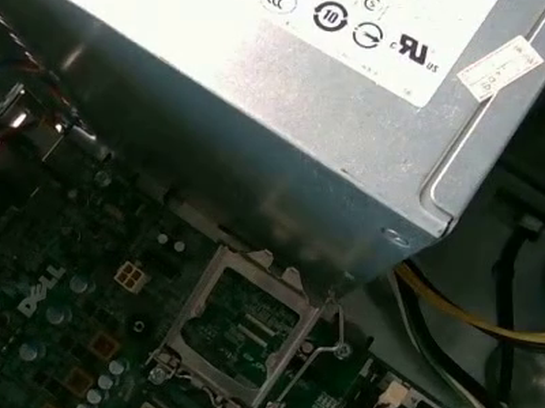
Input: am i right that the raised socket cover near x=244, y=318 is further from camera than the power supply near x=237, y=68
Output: Yes.
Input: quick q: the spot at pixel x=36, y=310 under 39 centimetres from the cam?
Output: Yes.
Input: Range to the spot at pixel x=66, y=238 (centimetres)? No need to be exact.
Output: 24 centimetres.
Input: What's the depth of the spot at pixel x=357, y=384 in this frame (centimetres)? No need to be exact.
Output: 23 centimetres.
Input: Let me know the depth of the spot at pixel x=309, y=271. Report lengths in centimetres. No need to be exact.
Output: 21 centimetres.
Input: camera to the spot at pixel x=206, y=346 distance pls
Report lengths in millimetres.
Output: 229 millimetres.
